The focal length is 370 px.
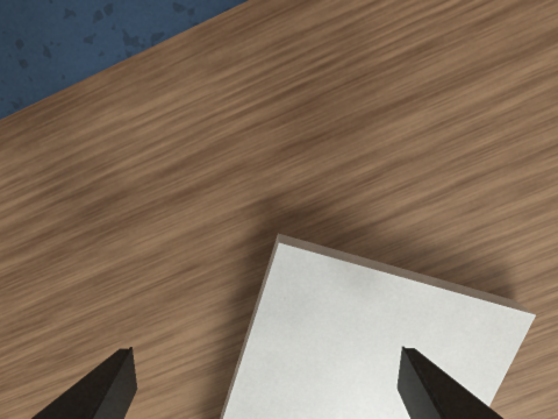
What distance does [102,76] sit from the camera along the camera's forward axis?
0.112m

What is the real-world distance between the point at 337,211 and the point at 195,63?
65 millimetres

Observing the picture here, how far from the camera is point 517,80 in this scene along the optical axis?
116mm

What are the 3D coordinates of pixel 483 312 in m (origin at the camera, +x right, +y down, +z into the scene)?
(0.068, 0.034, 0.123)

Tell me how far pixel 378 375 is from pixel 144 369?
0.085m

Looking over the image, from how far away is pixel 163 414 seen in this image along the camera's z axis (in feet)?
0.463

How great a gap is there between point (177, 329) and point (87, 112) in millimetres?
80

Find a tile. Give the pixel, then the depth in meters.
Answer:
(358, 334), 0.124 meters

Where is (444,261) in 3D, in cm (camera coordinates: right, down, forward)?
(5.8, 1.8, 13.0)

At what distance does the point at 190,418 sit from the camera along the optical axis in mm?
142

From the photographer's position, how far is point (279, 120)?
11.7 cm

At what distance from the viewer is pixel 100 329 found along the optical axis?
0.433 ft

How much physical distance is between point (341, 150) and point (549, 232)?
7.8 centimetres

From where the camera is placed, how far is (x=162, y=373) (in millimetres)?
137

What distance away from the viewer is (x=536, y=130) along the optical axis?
12.0 centimetres
